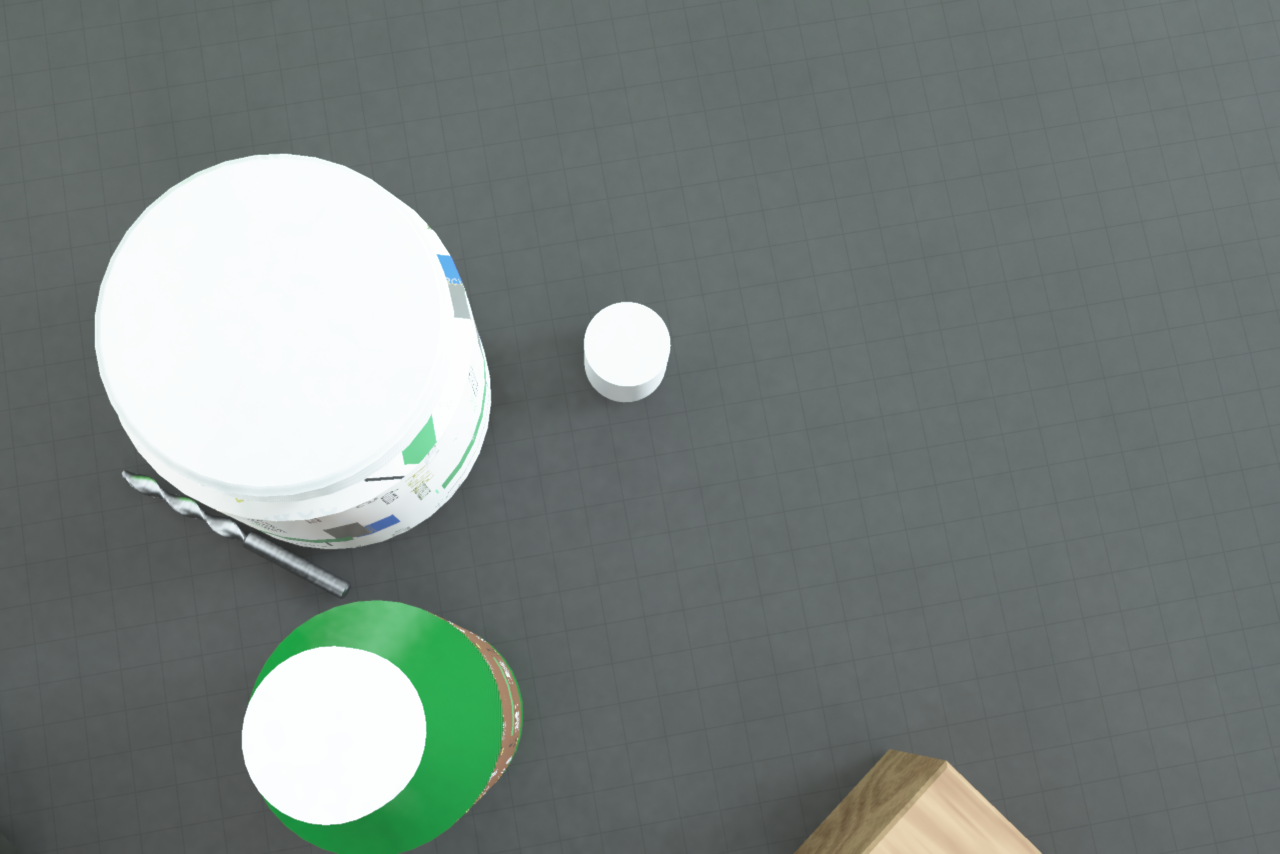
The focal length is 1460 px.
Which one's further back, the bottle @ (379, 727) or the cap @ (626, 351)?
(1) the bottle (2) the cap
2
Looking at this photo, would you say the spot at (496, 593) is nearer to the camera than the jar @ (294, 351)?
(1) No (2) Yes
1
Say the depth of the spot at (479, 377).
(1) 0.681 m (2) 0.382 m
2
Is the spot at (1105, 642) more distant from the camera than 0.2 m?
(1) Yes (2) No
1
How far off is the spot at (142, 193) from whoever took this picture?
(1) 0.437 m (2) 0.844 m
1
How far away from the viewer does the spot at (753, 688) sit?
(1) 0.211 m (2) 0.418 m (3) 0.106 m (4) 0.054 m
2
